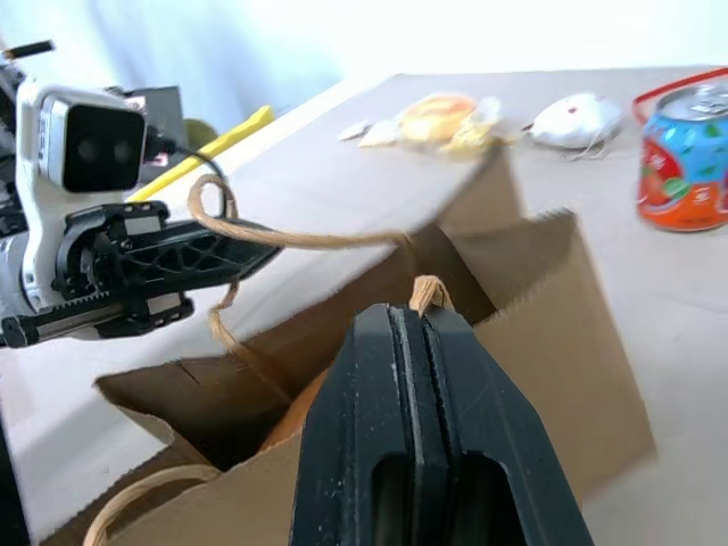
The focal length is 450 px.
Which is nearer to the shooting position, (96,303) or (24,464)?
(96,303)

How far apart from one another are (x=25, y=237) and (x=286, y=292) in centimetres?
21.7

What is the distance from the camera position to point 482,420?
0.202ft

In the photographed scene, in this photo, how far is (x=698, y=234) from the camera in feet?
1.006

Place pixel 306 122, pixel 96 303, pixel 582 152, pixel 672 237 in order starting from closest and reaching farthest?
pixel 96 303 < pixel 672 237 < pixel 582 152 < pixel 306 122

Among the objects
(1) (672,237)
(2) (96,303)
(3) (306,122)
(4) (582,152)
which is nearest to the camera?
(2) (96,303)

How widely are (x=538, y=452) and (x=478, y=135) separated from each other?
471 mm

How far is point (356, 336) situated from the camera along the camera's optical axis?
0.076m

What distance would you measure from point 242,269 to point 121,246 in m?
0.054

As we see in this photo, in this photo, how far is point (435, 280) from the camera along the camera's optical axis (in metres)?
0.096

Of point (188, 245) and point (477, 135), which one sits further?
point (477, 135)

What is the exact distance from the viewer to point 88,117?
0.622 feet

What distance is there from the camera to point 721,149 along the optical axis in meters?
0.284

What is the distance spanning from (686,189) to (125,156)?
34.5 centimetres

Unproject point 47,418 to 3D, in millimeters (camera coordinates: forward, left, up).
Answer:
(372, 259, -120)

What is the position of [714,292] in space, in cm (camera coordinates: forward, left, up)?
(26.8, -21.6, -1.1)

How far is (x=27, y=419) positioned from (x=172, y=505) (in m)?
0.346

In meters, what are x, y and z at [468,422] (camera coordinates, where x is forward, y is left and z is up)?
(0.061, -0.015, -0.020)

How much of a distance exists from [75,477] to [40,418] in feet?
0.307

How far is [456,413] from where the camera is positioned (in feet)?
0.204

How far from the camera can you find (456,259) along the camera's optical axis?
0.201m

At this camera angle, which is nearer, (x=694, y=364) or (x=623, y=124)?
(x=694, y=364)

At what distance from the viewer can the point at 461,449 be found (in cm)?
5.8
